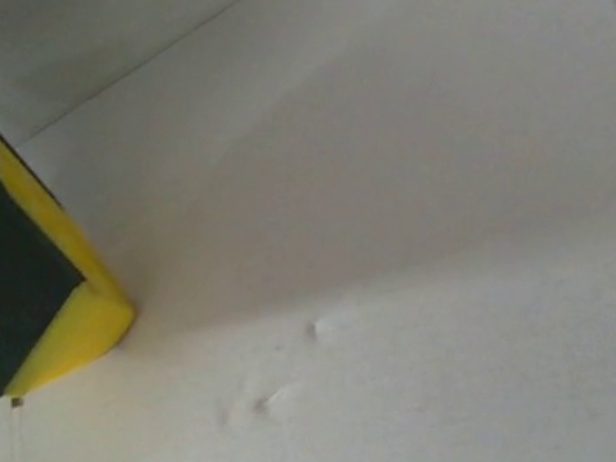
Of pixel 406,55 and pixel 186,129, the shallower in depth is pixel 406,55.
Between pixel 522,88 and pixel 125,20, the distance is 126 millimetres.
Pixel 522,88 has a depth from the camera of 146 millimetres.
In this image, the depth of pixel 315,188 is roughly 169 millimetres.
